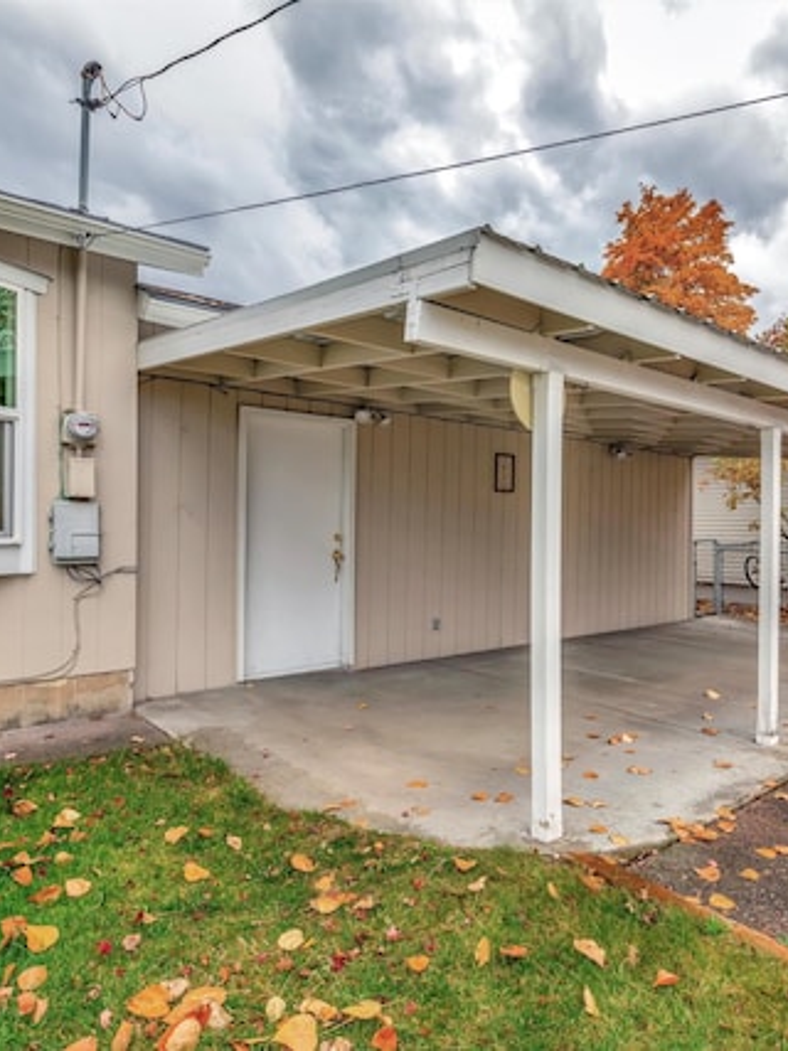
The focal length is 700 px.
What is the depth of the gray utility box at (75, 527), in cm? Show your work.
Opposite edges: (75, 498), (75, 566)
Real size ≈ 39.6 cm
Size in pixels = 566 − 498 = 68 px
Distance = focal length × real size / size in pixels = 700 × 39.6 / 68 = 407.6 cm
